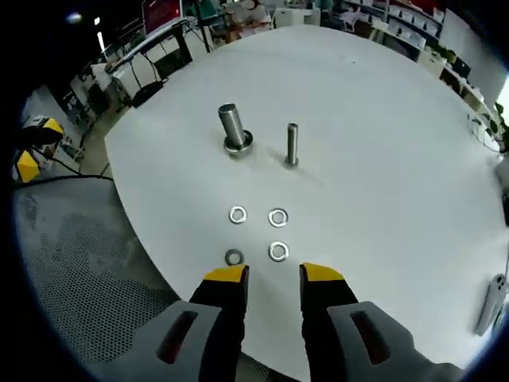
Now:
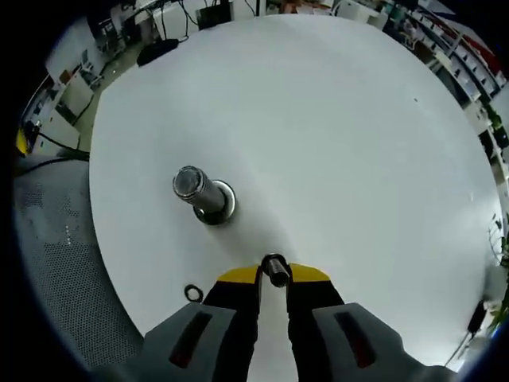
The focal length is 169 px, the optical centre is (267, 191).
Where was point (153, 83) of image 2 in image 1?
[157, 111]
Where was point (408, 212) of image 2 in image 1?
[373, 121]
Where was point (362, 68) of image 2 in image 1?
[305, 57]
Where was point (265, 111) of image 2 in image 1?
[250, 98]
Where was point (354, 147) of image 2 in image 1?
[314, 98]
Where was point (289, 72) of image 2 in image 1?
[257, 76]
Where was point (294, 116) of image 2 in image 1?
[270, 95]
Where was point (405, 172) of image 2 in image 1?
[358, 101]
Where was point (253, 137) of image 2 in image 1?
[249, 111]
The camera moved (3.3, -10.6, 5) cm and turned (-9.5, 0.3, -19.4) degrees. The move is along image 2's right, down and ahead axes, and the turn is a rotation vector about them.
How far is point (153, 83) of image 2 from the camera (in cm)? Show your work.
Same point in image 1: (157, 111)
Lens distortion: too large to triangulate
Depth by eye ≈ 19.7 cm
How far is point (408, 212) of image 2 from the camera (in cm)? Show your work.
Same point in image 1: (373, 121)
Lens distortion: too large to triangulate
Depth by eye ≈ 14.6 cm
